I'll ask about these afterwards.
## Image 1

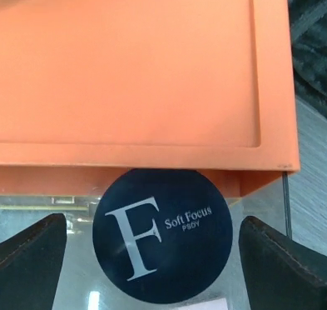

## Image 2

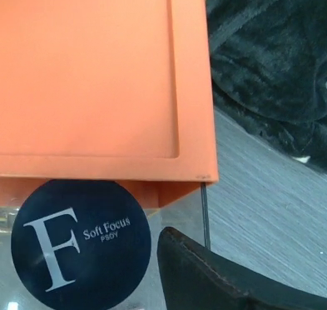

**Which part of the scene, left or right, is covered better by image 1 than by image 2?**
left

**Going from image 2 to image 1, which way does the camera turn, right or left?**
left

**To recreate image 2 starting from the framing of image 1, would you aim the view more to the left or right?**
right

